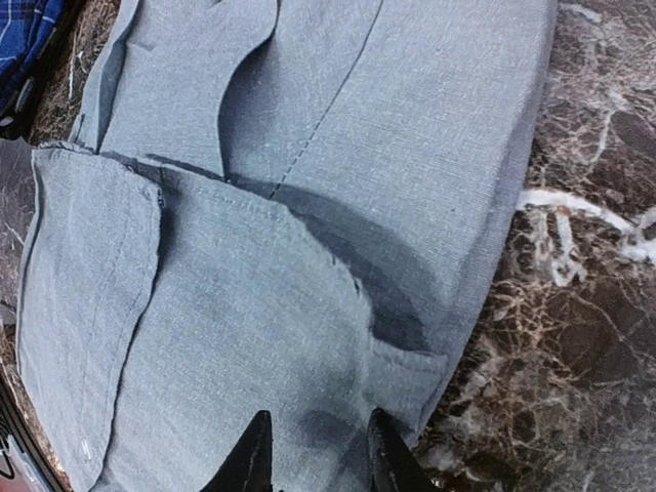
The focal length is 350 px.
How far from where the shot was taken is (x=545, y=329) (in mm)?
84

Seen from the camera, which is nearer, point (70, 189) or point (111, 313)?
point (111, 313)

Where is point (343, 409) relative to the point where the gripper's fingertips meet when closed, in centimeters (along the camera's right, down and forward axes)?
(0.7, -0.5, -0.1)

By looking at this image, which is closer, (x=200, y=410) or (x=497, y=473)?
(x=497, y=473)

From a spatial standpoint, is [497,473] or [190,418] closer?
[497,473]

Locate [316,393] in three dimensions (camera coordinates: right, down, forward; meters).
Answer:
(-0.001, 0.042, 0.096)

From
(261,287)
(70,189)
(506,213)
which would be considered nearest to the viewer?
(506,213)

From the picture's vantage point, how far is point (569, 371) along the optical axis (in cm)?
7.9

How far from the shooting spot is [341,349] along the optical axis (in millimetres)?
93

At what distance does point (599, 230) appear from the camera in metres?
0.078

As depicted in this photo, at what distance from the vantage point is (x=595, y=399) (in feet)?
0.245

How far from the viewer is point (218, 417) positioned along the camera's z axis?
10.6cm

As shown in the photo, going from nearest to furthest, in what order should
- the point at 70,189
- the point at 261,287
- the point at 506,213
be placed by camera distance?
the point at 506,213
the point at 261,287
the point at 70,189

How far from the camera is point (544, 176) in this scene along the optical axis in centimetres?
8.6

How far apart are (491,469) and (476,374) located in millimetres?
34

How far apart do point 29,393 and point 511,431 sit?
312 mm

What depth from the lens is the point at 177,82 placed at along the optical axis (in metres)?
0.116

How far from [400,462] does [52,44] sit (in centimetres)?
39.3

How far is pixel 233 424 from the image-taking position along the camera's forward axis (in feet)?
0.342

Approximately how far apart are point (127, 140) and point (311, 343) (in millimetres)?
113

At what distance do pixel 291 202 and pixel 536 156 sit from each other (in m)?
0.075

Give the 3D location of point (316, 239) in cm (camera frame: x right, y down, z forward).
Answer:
(-0.1, -0.2, 9.5)

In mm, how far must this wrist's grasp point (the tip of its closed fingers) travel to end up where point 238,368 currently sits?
31

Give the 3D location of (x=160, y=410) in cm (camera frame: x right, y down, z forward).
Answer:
(-6.0, 6.2, 11.4)

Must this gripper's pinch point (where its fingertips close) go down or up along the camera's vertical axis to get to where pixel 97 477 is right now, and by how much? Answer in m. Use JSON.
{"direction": "down", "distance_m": 0.065}

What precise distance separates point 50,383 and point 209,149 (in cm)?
17.7

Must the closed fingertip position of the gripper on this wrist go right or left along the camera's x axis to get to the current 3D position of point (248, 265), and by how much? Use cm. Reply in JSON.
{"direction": "left", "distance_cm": 2.2}
